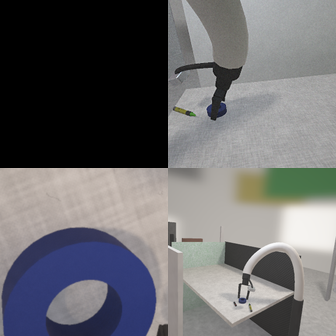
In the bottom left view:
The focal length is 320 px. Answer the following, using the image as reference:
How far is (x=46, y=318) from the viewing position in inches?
5.83

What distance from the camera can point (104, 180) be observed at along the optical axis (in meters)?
0.135

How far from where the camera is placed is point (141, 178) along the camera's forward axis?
0.139 meters

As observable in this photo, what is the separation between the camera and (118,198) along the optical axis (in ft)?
0.457

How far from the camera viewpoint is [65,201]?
0.438 feet

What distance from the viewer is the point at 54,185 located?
0.130 m
